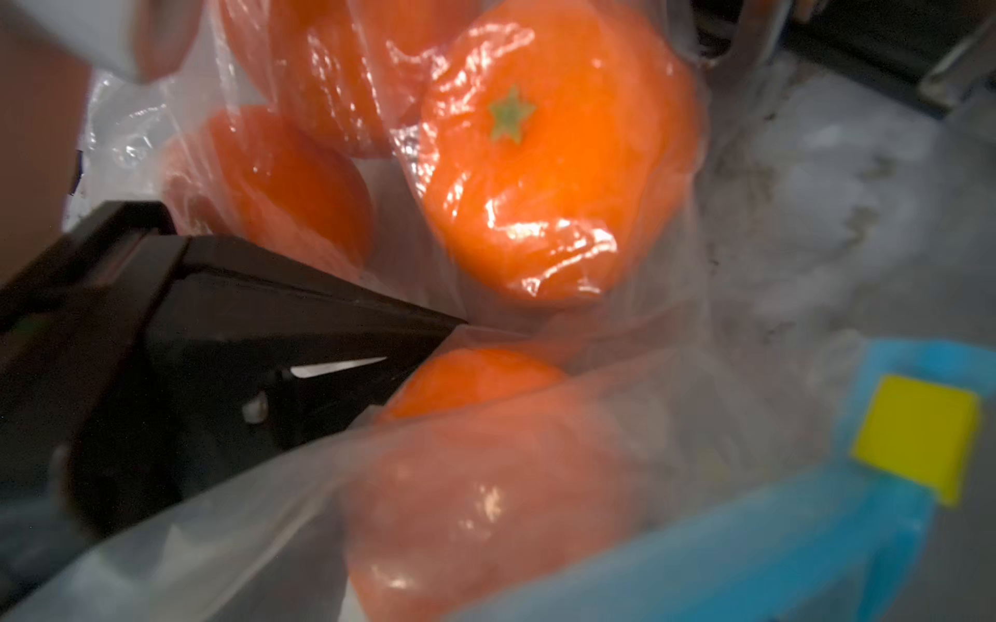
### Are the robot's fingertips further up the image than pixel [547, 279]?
No.

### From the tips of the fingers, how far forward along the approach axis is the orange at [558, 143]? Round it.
About 0.01 meters.

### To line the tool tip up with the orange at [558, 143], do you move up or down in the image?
Up.

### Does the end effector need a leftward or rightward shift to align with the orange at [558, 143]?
Right.

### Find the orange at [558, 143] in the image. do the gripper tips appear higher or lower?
Lower.

